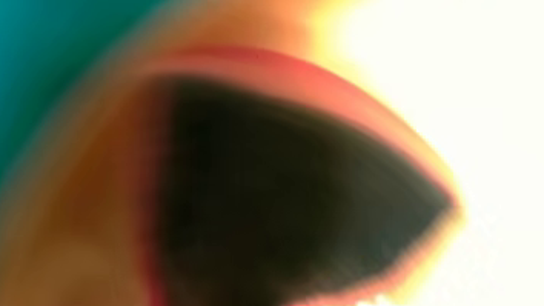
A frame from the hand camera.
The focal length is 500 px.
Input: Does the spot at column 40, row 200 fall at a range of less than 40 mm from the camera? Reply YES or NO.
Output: NO
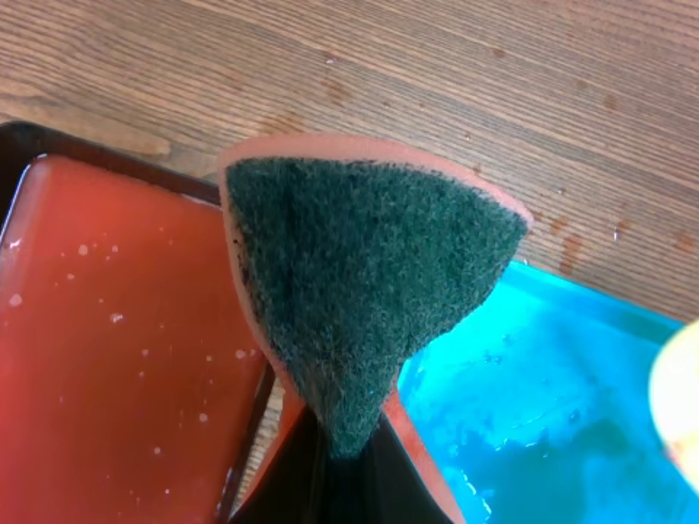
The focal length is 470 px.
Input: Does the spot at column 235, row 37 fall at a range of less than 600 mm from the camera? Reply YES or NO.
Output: YES
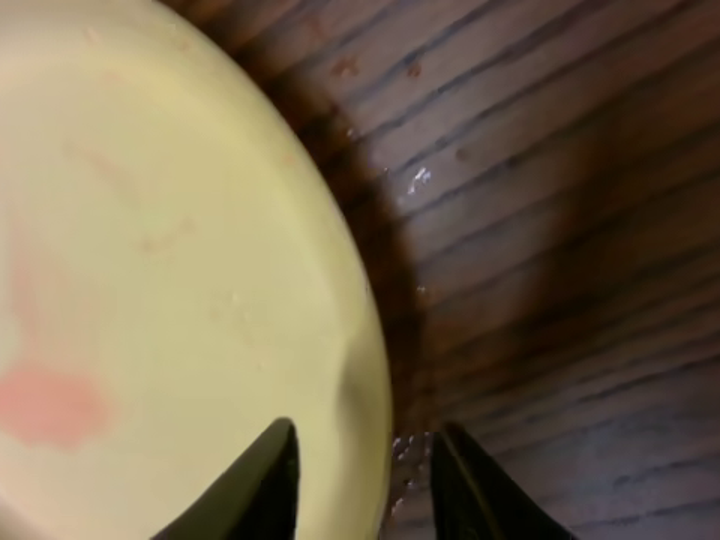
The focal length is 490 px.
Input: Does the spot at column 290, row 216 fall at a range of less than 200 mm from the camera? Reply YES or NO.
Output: YES
